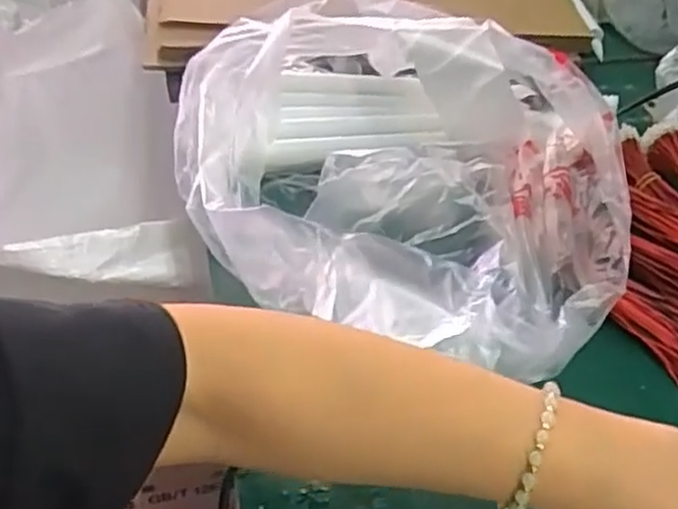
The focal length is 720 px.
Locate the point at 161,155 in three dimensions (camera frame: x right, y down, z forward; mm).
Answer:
(-182, -103, 772)

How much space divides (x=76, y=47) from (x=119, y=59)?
3.7 centimetres

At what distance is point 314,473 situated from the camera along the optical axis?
30.1cm

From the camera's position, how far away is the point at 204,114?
0.47m

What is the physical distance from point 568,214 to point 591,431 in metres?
0.18

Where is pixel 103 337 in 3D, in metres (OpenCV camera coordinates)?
(-0.084, 0.030, 0.268)

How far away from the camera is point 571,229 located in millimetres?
414

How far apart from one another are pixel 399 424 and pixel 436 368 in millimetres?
27

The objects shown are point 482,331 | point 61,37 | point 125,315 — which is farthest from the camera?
point 61,37

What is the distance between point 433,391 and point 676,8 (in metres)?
0.56

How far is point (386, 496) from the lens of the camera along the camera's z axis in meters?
0.36

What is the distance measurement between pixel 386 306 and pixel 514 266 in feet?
0.23

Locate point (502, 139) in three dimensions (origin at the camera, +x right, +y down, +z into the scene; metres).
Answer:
(0.114, -0.079, 0.491)

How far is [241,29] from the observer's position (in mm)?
508

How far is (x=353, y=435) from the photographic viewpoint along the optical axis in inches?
11.32

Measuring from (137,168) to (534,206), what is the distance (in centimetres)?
47.2

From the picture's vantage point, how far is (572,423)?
27.6cm

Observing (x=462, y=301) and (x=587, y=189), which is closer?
(x=462, y=301)

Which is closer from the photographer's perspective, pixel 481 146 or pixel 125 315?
pixel 125 315

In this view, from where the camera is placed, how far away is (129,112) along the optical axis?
2.408ft

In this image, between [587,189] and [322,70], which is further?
[322,70]

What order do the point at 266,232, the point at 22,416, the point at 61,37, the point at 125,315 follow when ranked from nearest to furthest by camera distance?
the point at 22,416 → the point at 125,315 → the point at 266,232 → the point at 61,37

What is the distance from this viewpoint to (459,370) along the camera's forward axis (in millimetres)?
295
